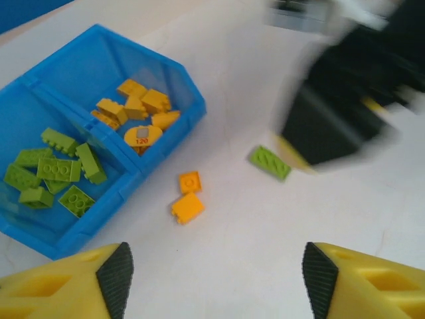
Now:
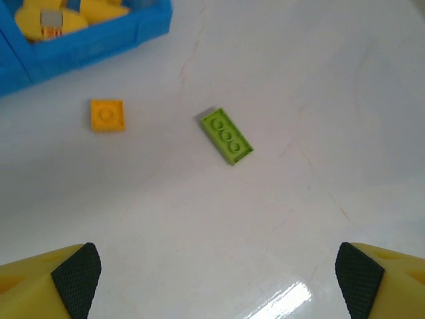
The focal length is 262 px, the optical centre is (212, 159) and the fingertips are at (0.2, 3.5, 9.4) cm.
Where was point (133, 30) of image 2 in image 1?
[186, 122]
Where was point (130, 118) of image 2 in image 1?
[204, 179]
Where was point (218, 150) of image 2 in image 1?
[269, 174]
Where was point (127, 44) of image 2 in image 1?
[185, 132]
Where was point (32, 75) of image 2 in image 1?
[143, 173]
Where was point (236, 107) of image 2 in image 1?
[270, 140]
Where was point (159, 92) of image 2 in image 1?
[215, 153]
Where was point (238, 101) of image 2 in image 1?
[270, 135]
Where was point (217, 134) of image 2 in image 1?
[265, 164]
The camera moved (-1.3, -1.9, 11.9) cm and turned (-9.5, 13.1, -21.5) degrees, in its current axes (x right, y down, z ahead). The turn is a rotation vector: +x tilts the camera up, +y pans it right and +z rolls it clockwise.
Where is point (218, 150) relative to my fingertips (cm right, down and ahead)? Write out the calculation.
Match in image 1: (269, 174)
Lens distortion: small
With the camera's turn undone = (269, 174) rotated by (9.5, -13.1, 21.5) degrees = (208, 140)
Parallax in x = 208 - 218 = -10 px
Pixels from centre = 208 - 212 = -4 px
Depth = (focal length * move right - pixels from centre * move ahead) / parallax = (262 * (-1.3) - (-4) * 11.9) / (-10) = (-340.6 - (-47.6)) / (-10) = -293 / (-10) = 29.3 cm
Right of the camera = (x - centre x) * depth / focal length = (218 - 212) * 29.3 / 262 = 0.7 cm
Down from the camera = (y - centre y) * depth / focal length = (150 - 159) * 29.3 / 262 = -1.0 cm
Offset = (right, down, depth) - fingertips = (0.7, -1.0, 29.3) - (0.2, 3.5, 9.4) = (0.5, -4.5, 19.9) cm
If I closed now, would that point be between the fingertips? no
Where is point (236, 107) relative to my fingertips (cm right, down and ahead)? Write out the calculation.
Match in image 1: (270, 140)
Lens distortion: small
With the camera's turn undone = (270, 140) rotated by (9.5, -13.1, 21.5) degrees = (222, 109)
Parallax in x = 222 - 236 = -14 px
Pixels from centre = 222 - 212 = 10 px
Depth = (focal length * move right - pixels from centre * move ahead) / parallax = (262 * (-1.3) - 10 * 11.9) / (-14) = (-340.6 - 119) / (-14) = -459.6 / (-14) = 32.8 cm
Right of the camera ≈ 2.9 cm
Down from the camera ≈ -6.4 cm
Offset = (right, down, depth) - fingertips = (2.9, -6.4, 32.8) - (0.2, 3.5, 9.4) = (2.7, -9.9, 23.4) cm
If I closed now, would that point be between the fingertips? no
